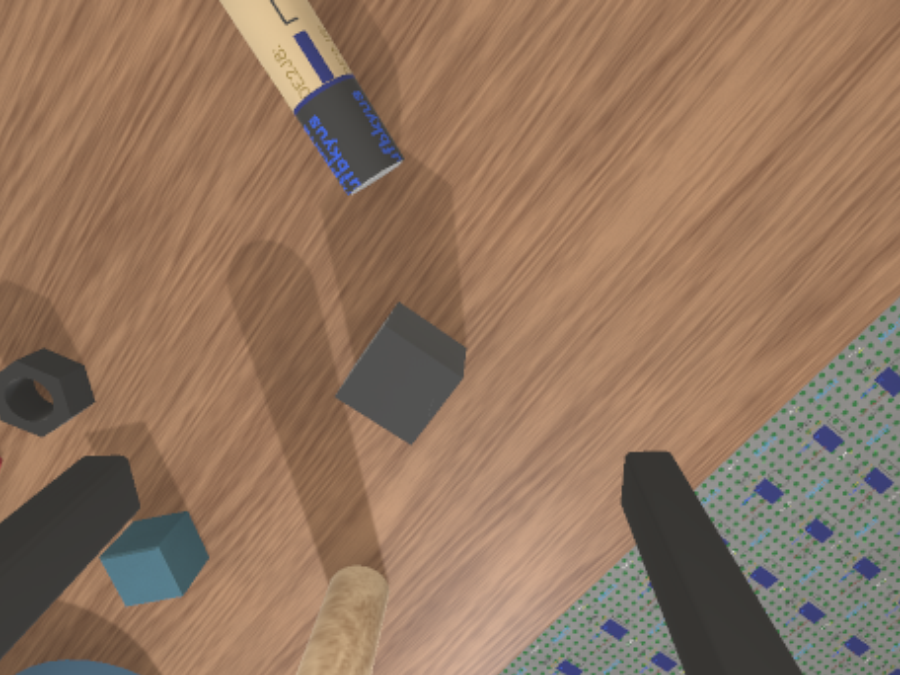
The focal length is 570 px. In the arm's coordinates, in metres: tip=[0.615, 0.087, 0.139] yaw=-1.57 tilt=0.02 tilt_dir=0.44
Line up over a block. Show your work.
Block: at (405, 374)
Spot straight below the gripper: (414, 373)
Error right in the image ~ -0.003 m
Error up in the image ~ 0.000 m
Image right, in the arm's axes = (cos(yaw), sin(yaw)) = (cos(-1.57), sin(-1.57)) = (0.001, -1.000)
Image up, in the arm's axes = (-sin(yaw), cos(yaw)) = (1.000, 0.001)
Move = error right * image right + error up * image up = -0.003 * (0.001, -1.000) + 0.000 * (1.000, 0.001) = (0.000, 0.003) m
Target = tip + move = (0.615, 0.087) + (0.000, 0.003) = (0.615, 0.090) m
Length of the move = sqrt(0.000**2 + 0.003**2) = 0.003 m
Already lined up (within 0.02 m)? 0.003 < 0.02, so yes
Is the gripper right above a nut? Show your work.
Nut: at (26, 397)
Spot straight below the gripper: (414, 373)
Error right in the image ~ -0.146 m
Error up in the image ~ -0.018 m
Image right, in the arm's axes = (cos(yaw), sin(yaw)) = (cos(-1.57), sin(-1.57)) = (0.001, -1.000)
Image up, in the arm's axes = (-sin(yaw), cos(yaw)) = (1.000, 0.001)
Move = error right * image right + error up * image up = -0.146 * (0.001, -1.000) + (-0.018) * (1.000, 0.001) = (-0.018, 0.146) m
Target = tip + move = (0.615, 0.087) + (-0.018, 0.146) = (0.597, 0.233) m
Length of the move = sqrt((-0.018)**2 + 0.146**2) = 0.147 m
Lined up (within 0.02 m)? 0.147 >= 0.02, so no
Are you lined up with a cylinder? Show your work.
Cylinder: at (342, 644)
Spot straight below the gripper: (414, 373)
Error right in the image ~ -0.029 m
Error up in the image ~ -0.097 m
Image right, in the arm's axes = (cos(yaw), sin(yaw)) = (cos(-1.57), sin(-1.57)) = (0.001, -1.000)
Image up, in the arm's axes = (-sin(yaw), cos(yaw)) = (1.000, 0.001)
Move = error right * image right + error up * image up = -0.029 * (0.001, -1.000) + (-0.097) * (1.000, 0.001) = (-0.097, 0.029) m
Target = tip + move = (0.615, 0.087) + (-0.097, 0.029) = (0.518, 0.116) m
Length of the move = sqrt((-0.097)**2 + 0.029**2) = 0.101 m
Lined up (within 0.02 m)? 0.101 >= 0.02, so no
